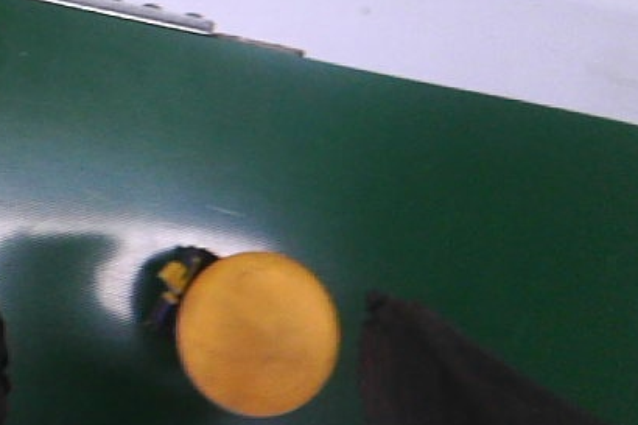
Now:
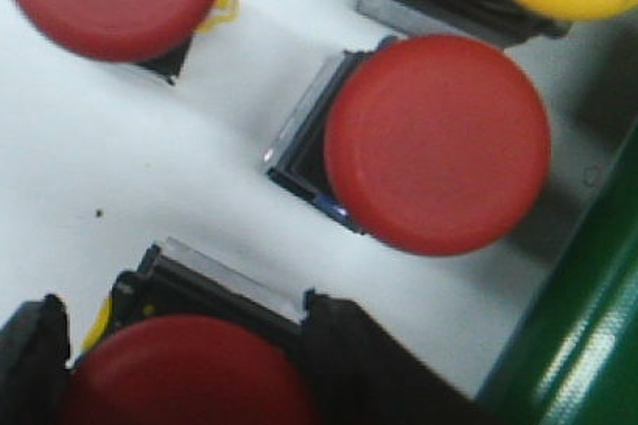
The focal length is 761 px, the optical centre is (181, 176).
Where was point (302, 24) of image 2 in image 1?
out of view
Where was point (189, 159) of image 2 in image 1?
out of view
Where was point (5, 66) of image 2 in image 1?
out of view
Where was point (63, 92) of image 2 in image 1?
out of view
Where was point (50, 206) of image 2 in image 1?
out of view
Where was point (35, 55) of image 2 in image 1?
out of view
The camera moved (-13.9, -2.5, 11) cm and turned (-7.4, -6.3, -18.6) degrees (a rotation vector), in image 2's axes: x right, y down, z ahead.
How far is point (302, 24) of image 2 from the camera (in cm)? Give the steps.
In image 1: out of view, so can't triangulate
Depth by eye ≈ 20.3 cm
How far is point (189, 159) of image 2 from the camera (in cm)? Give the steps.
In image 1: out of view, so can't triangulate
Depth by eye ≈ 20.4 cm
